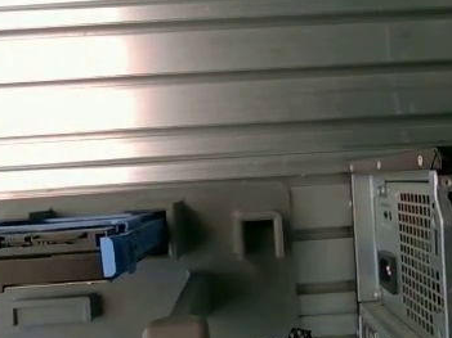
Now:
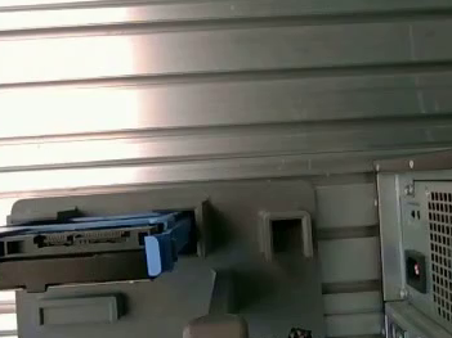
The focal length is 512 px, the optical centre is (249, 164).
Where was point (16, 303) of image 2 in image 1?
out of view
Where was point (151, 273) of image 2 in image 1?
[106, 274]
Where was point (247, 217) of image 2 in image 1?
[221, 218]
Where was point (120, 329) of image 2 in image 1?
[93, 330]
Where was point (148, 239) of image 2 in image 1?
[104, 240]
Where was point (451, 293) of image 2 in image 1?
[418, 294]
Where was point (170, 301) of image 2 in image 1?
[144, 301]
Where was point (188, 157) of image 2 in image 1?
[163, 158]
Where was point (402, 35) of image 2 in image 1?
[377, 36]
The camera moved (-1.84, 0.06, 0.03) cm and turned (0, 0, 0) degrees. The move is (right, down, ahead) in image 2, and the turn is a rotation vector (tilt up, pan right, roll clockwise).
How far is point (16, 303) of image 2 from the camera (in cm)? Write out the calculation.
In image 1: out of view, so can't triangulate
Depth ≈ 35.8 cm
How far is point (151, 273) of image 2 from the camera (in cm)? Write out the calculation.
In image 1: (106, 274)
Lens distortion: small
Without the rotation = (106, 274) rotated by (0, 0, 0) degrees = (106, 274)
Shift in x = 106 − 151 = -45 px
Pixels from centre = 106 − 249 = -143 px
Depth = (focal length × move right − pixels from centre × move ahead) ÷ shift = (512 × (-1.84) − (-143) × 0.03) ÷ (-45) = (-942.08 − (-4.29)) ÷ (-45) = -937.79 ÷ (-45) = 20.8 cm
